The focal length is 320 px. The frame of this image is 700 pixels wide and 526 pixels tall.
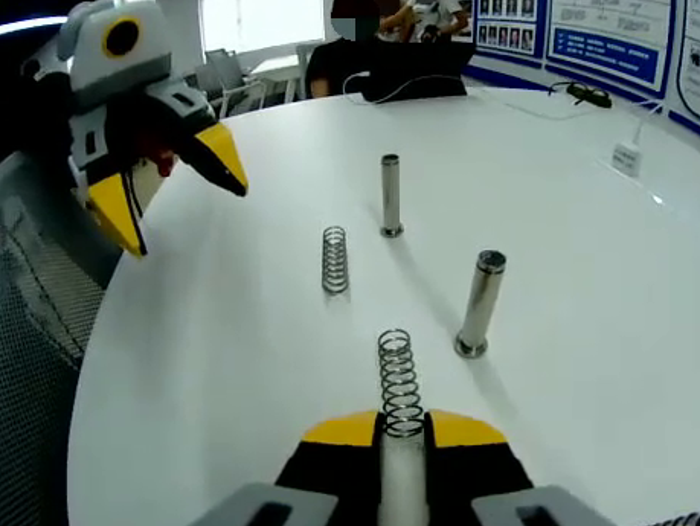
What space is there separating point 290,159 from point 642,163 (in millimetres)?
510

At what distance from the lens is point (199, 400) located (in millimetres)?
141

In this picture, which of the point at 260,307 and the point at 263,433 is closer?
the point at 263,433

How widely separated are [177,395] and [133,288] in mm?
118

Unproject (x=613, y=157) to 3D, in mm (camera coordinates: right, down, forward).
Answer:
(331, -139, 291)

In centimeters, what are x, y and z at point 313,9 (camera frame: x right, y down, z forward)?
(-67.5, -343.1, 338.2)

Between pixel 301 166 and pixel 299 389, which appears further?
pixel 301 166

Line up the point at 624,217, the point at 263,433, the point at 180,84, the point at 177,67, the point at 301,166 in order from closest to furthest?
the point at 263,433 → the point at 180,84 → the point at 624,217 → the point at 301,166 → the point at 177,67

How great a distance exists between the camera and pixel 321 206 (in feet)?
0.882

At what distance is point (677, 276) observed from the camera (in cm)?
15.2

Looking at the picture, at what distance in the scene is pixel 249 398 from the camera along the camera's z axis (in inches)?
5.55

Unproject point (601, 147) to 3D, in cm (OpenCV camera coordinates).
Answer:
(38.1, -18.5, 36.0)

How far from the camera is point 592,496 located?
77mm

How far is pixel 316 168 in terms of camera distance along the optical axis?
0.332m

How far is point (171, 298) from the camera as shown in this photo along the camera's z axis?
7.93 inches

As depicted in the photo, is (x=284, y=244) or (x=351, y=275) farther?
(x=284, y=244)

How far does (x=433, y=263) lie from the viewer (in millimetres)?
199

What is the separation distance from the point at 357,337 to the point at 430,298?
0.158 feet

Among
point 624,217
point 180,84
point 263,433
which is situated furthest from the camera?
point 624,217

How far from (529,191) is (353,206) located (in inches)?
6.50

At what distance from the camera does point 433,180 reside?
0.942ft

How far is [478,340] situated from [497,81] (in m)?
3.558

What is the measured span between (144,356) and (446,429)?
0.176m
